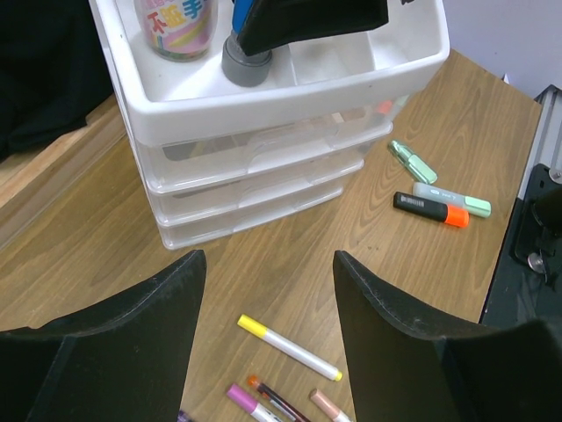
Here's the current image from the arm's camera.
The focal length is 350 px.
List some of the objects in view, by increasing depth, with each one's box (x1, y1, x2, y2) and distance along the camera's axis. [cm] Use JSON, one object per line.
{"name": "pink labeled bottle", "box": [134, 0, 218, 62], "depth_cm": 20.2}
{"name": "gray cylindrical object", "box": [221, 32, 272, 87], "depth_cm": 21.8}
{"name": "white plastic drawer organizer", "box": [90, 0, 450, 249], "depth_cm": 25.4}
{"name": "black cloth", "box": [0, 0, 112, 159], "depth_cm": 32.1}
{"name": "brown pen", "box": [248, 375, 311, 422], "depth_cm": 33.3}
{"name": "yellow and white marker", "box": [237, 314, 342, 381], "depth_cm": 35.7}
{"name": "black and orange highlighter", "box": [393, 192, 469, 228], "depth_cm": 46.5}
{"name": "green highlighter", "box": [413, 182, 492, 218], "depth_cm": 48.2}
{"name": "green highlighter", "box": [388, 140, 437, 185], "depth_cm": 49.4}

